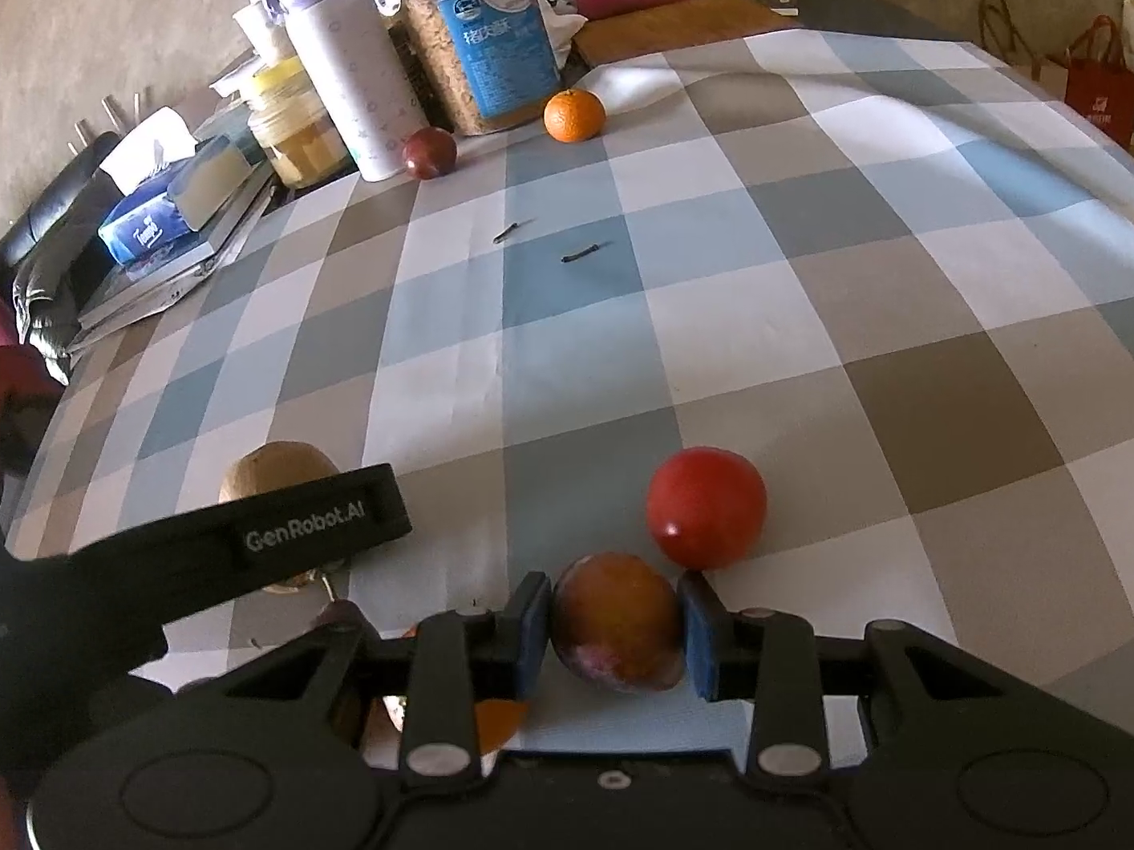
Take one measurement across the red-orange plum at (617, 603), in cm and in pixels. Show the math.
True size ≈ 2.9 cm
Opposite edges: (617, 552), (617, 686)
Apparent size = 686 − 552 = 134 px
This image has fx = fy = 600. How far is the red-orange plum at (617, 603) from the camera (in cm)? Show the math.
Distance from the camera = focal length × true size / apparent size = 600 × 2.9 / 134 = 13.0 cm
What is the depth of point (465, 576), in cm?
19.1
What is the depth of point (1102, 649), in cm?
12.5
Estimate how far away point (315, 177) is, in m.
0.420
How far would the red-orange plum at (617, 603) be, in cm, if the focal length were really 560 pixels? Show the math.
Distance from the camera = focal length × true size / apparent size = 560 × 2.9 / 134 = 12.1 cm
